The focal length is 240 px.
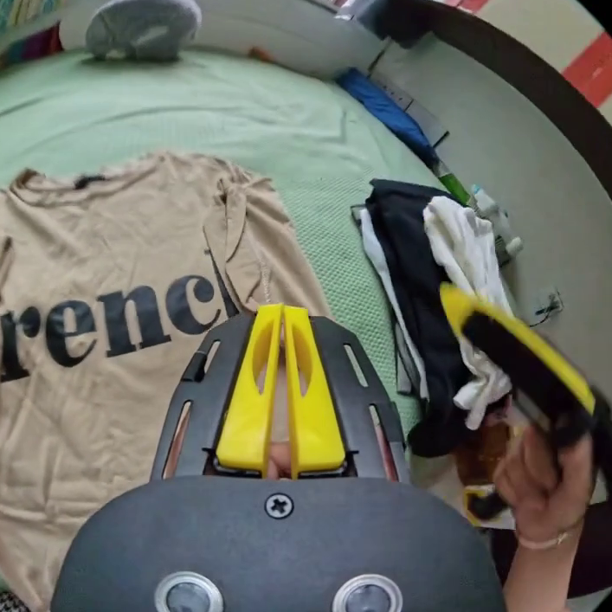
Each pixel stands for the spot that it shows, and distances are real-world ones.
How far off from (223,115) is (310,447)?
471 mm

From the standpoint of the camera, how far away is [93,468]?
147mm

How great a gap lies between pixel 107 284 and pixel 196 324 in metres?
0.12

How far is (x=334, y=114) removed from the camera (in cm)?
52.2

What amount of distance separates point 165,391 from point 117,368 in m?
0.06

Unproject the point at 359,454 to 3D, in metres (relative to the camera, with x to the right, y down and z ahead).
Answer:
(0.017, 0.043, 0.062)

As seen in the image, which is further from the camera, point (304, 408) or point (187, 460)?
point (304, 408)

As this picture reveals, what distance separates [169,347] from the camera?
0.23 m

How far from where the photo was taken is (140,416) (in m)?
0.19

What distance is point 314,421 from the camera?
7.0 cm

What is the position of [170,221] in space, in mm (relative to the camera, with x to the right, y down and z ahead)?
(-177, -115, 279)

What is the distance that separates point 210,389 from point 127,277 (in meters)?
0.24

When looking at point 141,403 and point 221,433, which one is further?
point 141,403

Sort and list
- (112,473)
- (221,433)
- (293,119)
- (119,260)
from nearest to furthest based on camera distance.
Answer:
1. (221,433)
2. (112,473)
3. (119,260)
4. (293,119)

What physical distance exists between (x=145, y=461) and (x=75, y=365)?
0.12 metres

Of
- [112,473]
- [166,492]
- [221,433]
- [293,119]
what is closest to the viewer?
[166,492]

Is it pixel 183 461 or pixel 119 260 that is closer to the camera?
pixel 183 461

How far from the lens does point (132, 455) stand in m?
0.17

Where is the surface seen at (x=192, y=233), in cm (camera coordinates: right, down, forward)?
(-14.6, -9.7, 28.8)

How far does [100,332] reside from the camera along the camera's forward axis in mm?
197

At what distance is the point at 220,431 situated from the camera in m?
0.06

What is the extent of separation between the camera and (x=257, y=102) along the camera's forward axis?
401mm

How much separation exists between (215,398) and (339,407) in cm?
4.1
